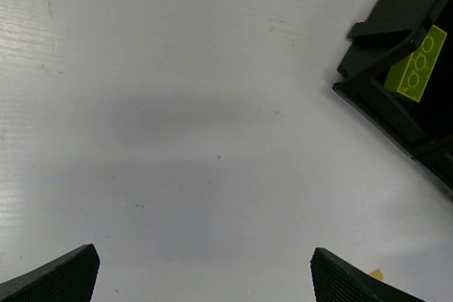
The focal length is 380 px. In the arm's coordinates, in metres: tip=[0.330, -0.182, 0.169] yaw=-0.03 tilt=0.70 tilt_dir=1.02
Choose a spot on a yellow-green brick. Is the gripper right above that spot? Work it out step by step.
Yellow-green brick: pixel (407, 80)
Going straight down, the gripper lands at: (132, 176)
Offset right in the picture ≈ 0.244 m
Offset up in the picture ≈ 0.075 m
Picture right, in the arm's axes = (cos(yaw), sin(yaw)) = (cos(-0.03), sin(-0.03)) = (1.000, -0.030)
Picture up, in the arm's axes = (-sin(yaw), cos(yaw)) = (0.030, 1.000)
Move = offset right · picture right + offset up · picture up = 0.244 · (1.000, -0.030) + 0.075 · (0.030, 1.000) = (0.246, 0.068) m
New position = tip + move = (0.330, -0.182) + (0.246, 0.068) = (0.576, -0.114) m
Length of the move = √(0.246² + 0.068²) = 0.255 m
Lined up (within 0.02 m)? 0.255 ≥ 0.02, so no
